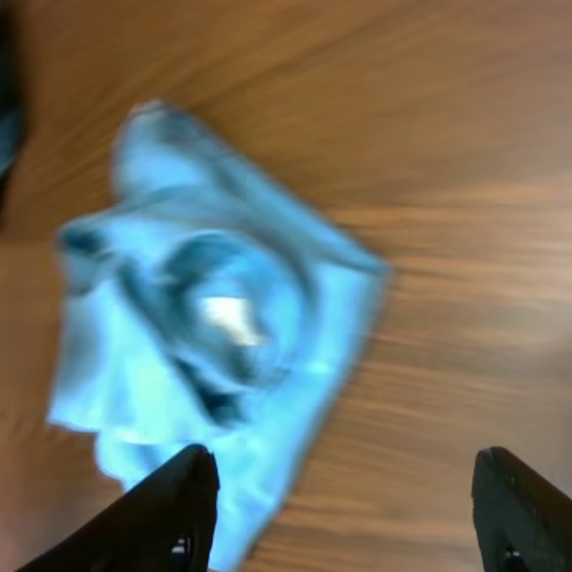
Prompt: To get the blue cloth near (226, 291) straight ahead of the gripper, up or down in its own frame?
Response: To aim directly at the blue cloth near (226, 291), the end effector must shift, in its own frame, down.

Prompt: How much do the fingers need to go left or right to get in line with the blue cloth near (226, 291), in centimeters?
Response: For the fingers to line up with the blue cloth near (226, 291), the hand should shift 6.7cm left.

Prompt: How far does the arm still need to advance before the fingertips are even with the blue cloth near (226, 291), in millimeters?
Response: The approach-axis offset between the TCP and the blue cloth near (226, 291) is 191mm.

